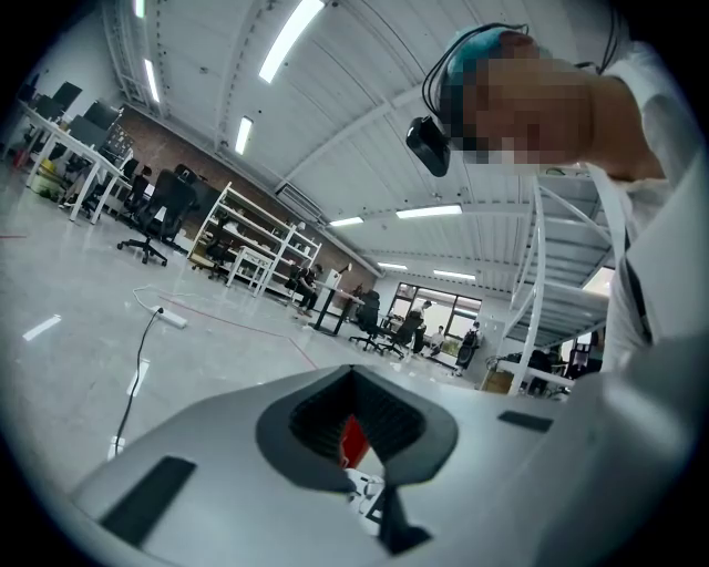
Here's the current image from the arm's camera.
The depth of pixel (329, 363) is 1.42 metres.
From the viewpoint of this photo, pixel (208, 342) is 0.77 metres away.
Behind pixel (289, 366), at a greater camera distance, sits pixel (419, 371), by 1.54 metres.
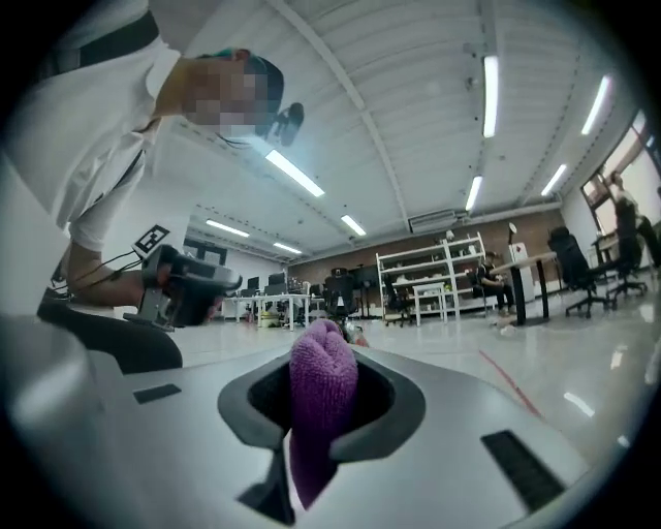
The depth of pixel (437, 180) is 2.62 metres.
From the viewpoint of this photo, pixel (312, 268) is 6.43 metres away.
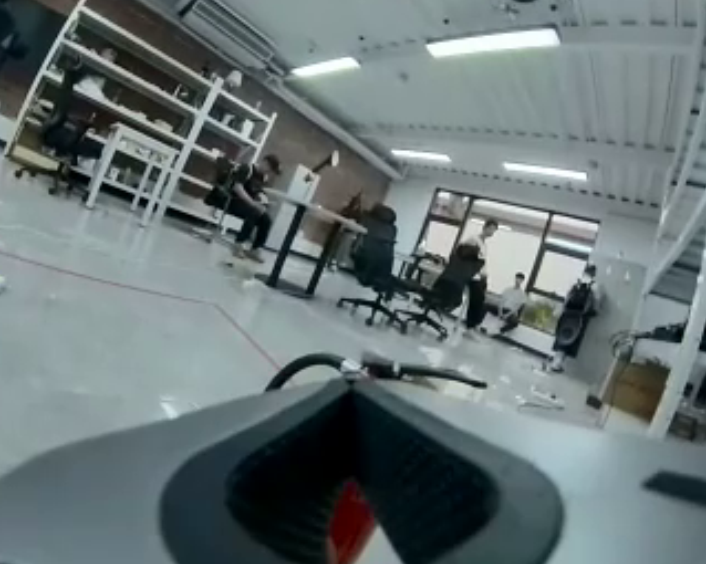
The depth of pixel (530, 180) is 4.74 metres.
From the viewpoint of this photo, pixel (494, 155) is 4.41 metres away.
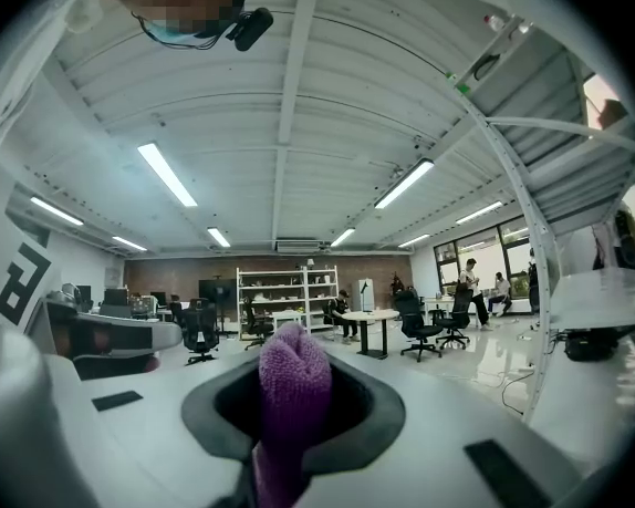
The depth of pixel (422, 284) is 4.96 metres.
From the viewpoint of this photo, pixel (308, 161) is 2.04 metres away.
